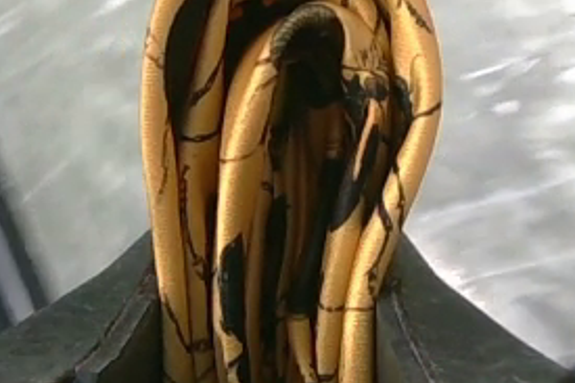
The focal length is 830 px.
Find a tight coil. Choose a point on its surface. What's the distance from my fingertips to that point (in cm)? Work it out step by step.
Where the fingertips would meet: at (278, 223), depth ≈ 14.9 cm
Tight coil: at (289, 231), depth ≈ 10.6 cm
Ahead = object depth - fingertip depth = 10.6 - 14.9 = -4.3 cm
Right of the fingertips ≈ 0.3 cm
Down from the fingertips ≈ -0.4 cm
Total distance = √(ahead² + right² + down²) = √((-4.3)² + 0.3² + (-0.4)²) = 4.3 cm
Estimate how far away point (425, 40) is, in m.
0.097
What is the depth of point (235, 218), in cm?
9.8
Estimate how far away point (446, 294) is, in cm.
9.9
